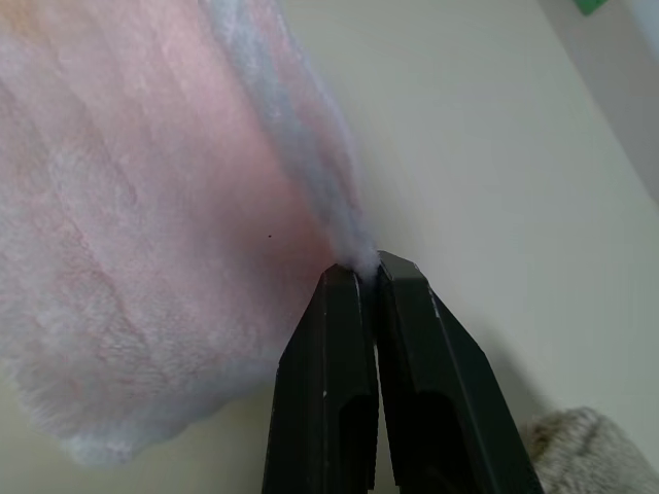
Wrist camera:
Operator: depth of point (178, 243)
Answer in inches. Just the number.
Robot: 4.0
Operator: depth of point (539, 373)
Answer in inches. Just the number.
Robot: 6.7
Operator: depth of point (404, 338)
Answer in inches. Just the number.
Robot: 2.5
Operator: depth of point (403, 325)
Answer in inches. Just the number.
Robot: 2.6
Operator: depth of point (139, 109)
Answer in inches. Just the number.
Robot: 4.4
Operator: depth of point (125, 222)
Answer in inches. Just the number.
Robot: 3.9
